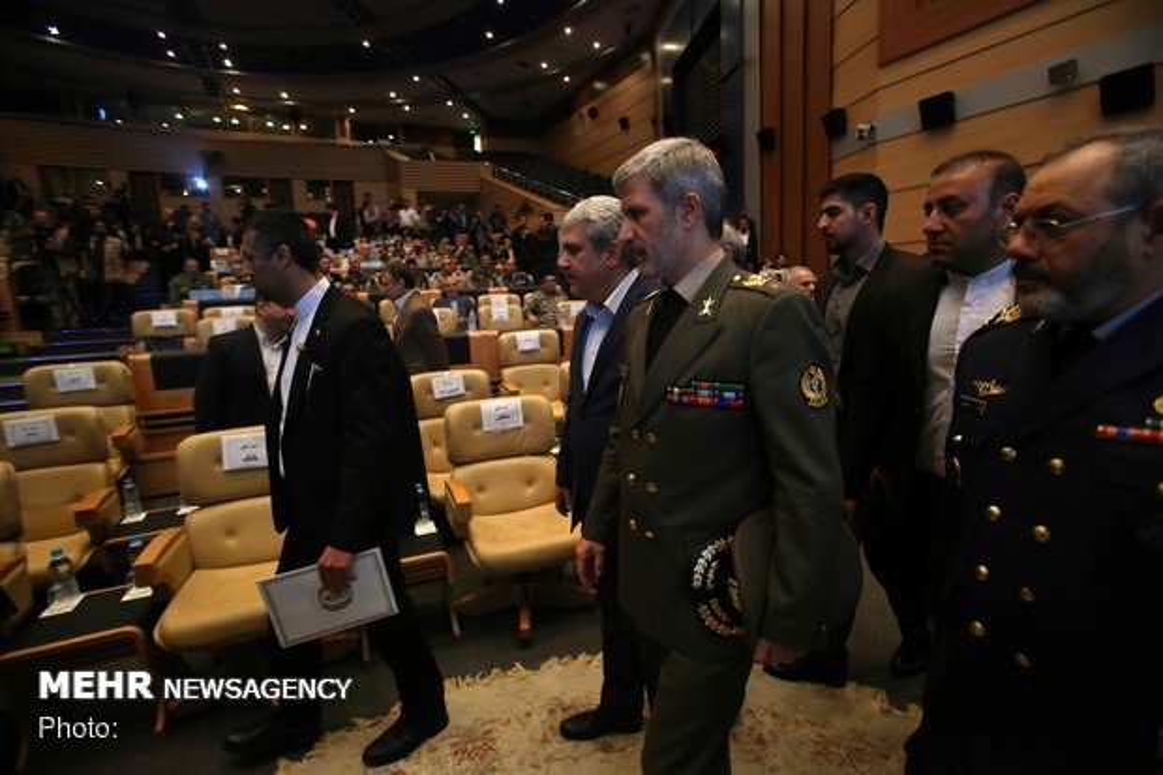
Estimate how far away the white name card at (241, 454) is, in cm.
240.6
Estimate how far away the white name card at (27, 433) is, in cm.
280.3
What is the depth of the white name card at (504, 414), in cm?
283.8
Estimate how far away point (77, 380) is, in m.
3.602
